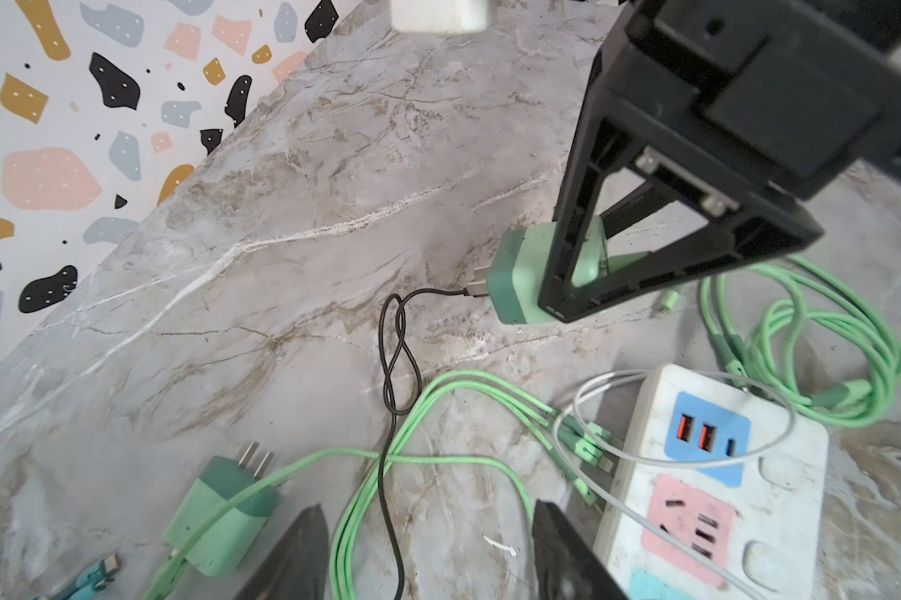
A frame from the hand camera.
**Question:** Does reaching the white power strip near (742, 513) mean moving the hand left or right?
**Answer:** Right

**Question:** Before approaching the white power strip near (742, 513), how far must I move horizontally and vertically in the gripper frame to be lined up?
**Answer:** 14.1 cm right / 7.5 cm down

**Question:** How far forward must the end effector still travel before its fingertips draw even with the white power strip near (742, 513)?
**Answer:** Approximately 5.8 cm

